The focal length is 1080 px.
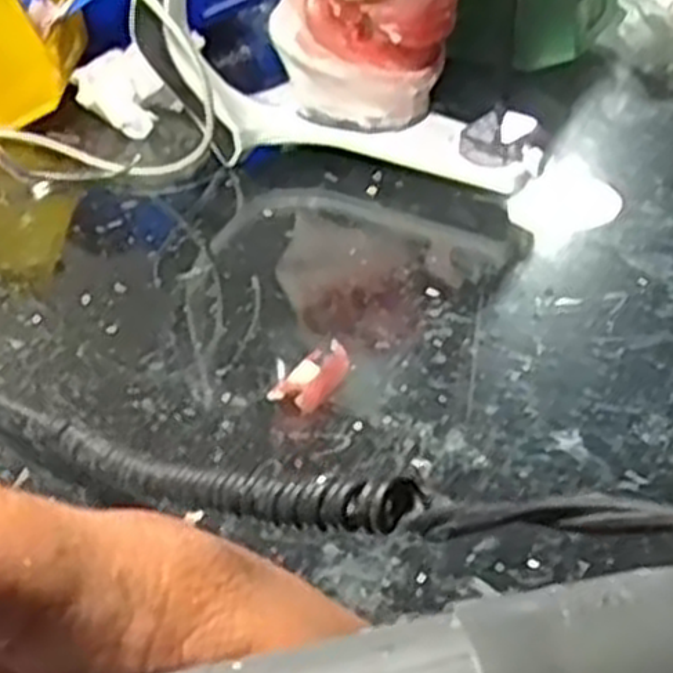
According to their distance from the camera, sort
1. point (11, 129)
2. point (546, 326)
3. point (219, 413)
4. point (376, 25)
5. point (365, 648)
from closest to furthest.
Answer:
point (365, 648), point (219, 413), point (546, 326), point (376, 25), point (11, 129)

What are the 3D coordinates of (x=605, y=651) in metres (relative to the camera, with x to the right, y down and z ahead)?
(0.032, 0.037, 0.128)

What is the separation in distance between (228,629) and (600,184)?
61.9cm

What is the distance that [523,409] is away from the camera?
1.246ft

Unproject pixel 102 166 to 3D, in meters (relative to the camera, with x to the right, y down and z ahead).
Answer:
(-0.115, -0.084, 0.531)

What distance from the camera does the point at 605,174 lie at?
69.5cm

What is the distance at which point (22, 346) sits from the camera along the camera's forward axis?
1.335ft

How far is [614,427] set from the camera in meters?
0.37

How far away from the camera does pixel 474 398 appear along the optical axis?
0.38 metres

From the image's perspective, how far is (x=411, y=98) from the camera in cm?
51.4

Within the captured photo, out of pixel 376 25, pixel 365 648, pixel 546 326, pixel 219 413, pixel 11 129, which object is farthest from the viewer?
pixel 11 129

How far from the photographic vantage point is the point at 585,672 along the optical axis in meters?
0.13

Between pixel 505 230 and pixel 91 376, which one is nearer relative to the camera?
pixel 91 376

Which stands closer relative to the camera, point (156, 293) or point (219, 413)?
point (219, 413)

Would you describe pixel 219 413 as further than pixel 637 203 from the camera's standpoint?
No

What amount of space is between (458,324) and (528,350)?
0.03 meters

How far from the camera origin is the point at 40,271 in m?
0.45

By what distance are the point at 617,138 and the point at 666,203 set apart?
0.619 feet

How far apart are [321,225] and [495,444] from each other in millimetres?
219

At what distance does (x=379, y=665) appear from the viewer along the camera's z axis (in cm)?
13.0

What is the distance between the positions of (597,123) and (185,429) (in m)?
0.44

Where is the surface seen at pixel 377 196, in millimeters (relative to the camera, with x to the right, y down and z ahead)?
(20, -68, 526)

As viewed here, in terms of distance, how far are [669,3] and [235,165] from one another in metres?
0.31
